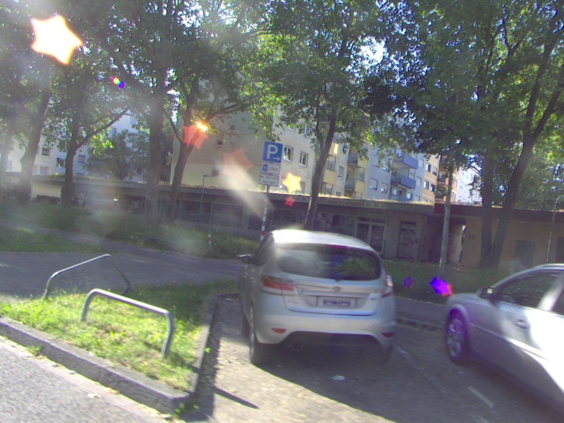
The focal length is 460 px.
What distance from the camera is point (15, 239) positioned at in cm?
1447

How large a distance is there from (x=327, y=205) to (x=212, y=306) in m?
25.8

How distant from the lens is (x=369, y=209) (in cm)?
3152

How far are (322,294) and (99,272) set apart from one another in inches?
270

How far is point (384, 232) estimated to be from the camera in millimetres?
31445

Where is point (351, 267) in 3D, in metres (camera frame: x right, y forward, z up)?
(0.80, 5.28, -0.62)

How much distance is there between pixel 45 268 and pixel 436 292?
830cm

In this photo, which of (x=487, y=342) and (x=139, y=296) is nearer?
(x=487, y=342)

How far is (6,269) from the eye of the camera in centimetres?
970

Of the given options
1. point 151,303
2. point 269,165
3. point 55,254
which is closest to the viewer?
point 151,303

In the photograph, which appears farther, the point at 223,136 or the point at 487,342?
the point at 223,136

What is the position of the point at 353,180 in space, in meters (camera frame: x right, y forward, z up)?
(7.90, 50.86, 3.31)

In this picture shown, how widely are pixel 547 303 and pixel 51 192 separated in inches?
2565

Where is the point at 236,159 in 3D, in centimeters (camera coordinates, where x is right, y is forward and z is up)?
(-401, 4321, 452)

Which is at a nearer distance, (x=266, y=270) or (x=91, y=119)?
(x=266, y=270)

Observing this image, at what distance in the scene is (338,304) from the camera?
4.69 metres

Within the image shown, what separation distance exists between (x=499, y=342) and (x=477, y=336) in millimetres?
458

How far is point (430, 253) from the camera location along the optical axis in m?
31.7

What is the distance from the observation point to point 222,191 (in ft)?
126

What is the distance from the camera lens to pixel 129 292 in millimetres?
7760

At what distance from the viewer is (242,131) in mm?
43090

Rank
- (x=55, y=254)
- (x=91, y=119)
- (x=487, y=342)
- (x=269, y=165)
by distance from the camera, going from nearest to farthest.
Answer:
(x=487, y=342) → (x=269, y=165) → (x=55, y=254) → (x=91, y=119)

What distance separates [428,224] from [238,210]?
22108mm
